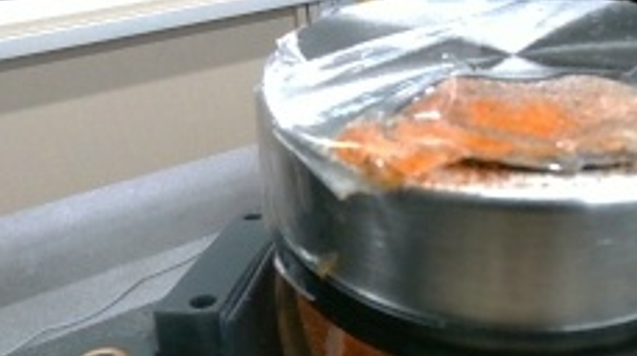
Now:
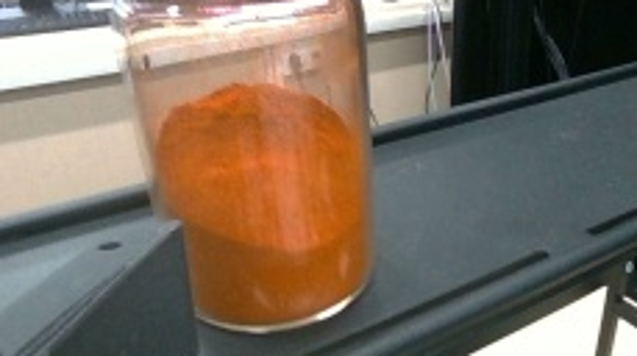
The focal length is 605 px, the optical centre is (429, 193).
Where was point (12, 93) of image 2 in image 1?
[35, 59]
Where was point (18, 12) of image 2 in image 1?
out of view
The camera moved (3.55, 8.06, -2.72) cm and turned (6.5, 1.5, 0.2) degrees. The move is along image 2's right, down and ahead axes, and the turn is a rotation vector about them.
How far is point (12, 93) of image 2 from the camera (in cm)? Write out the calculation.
In image 1: (35, 59)
Lens distortion: small
Without the rotation = (35, 59) rotated by (-6.5, -1.5, -0.2) degrees = (19, 129)
Disparity in y = 129 - 93 = 36 px
Pixels from centre = 129 - 193 = -64 px
Depth = (focal length · move down - pixels from centre · move ahead) / disparity = (605 · 8.06 - (-64) · (-2.72)) / 36 = (4876.3 - 174.08) / 36 = 4702.22 / 36 = 130.6 cm
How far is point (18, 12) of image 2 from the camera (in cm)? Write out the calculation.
In image 1: out of view, so can't triangulate
Depth ≈ 163.0 cm
